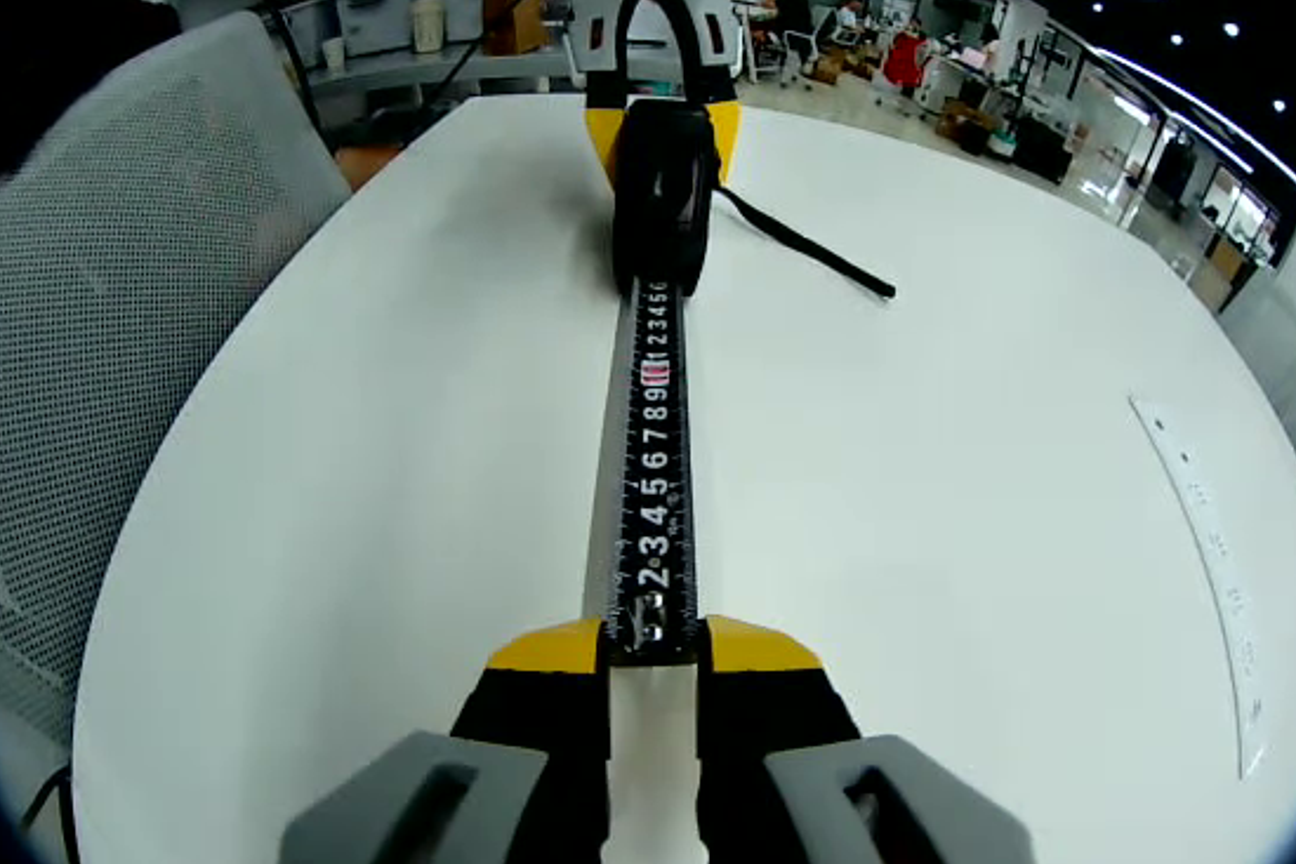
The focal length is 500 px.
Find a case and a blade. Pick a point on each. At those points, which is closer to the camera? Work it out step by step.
Case: at (665, 213), depth ≈ 21.4 cm
Blade: at (653, 488), depth ≈ 15.0 cm
Comparison: 15.0 < 21.4
Answer: blade
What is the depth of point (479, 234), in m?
0.281
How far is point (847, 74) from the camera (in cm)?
404.9
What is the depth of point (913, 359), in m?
0.238
